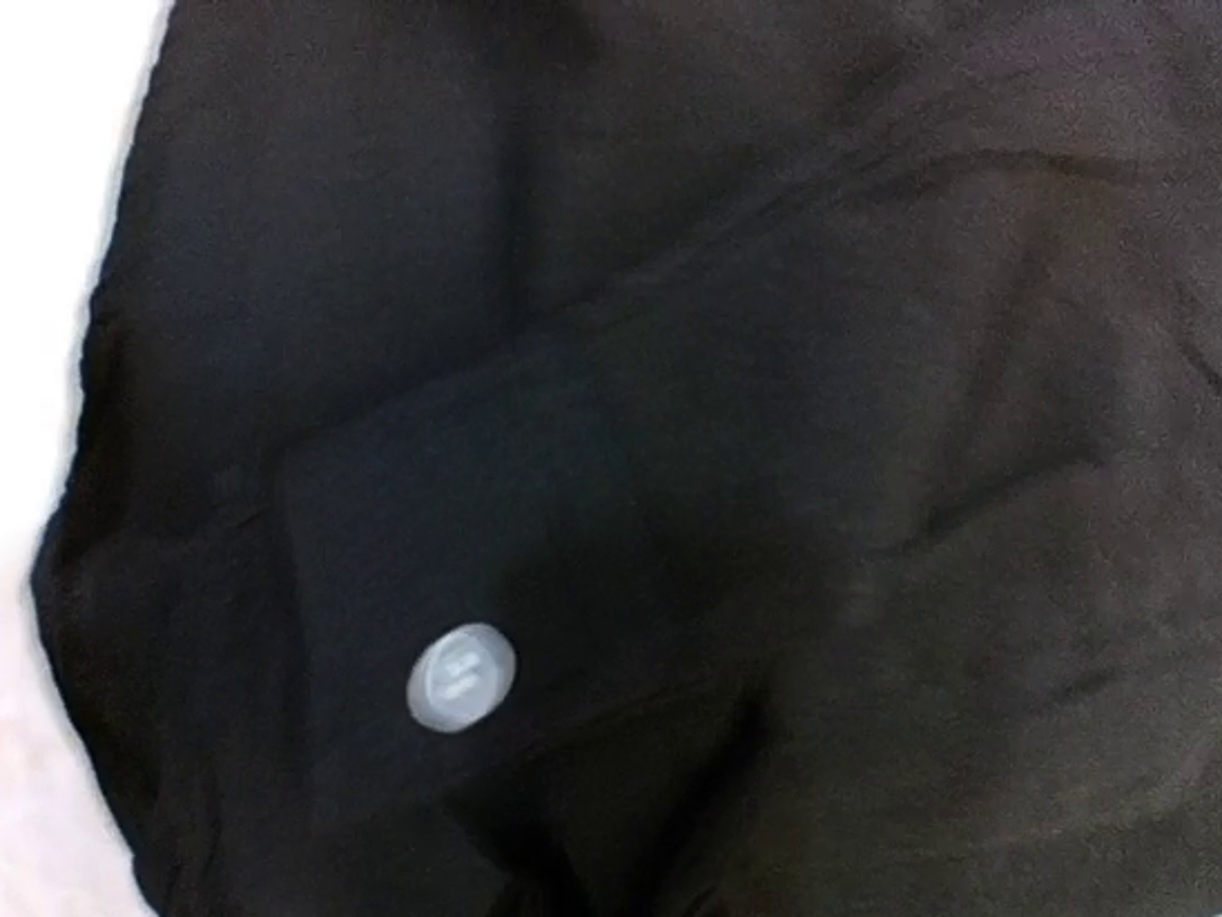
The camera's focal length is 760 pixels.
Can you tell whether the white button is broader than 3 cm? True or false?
false
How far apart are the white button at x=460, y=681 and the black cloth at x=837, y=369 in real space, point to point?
Estimated: 7.4 cm.
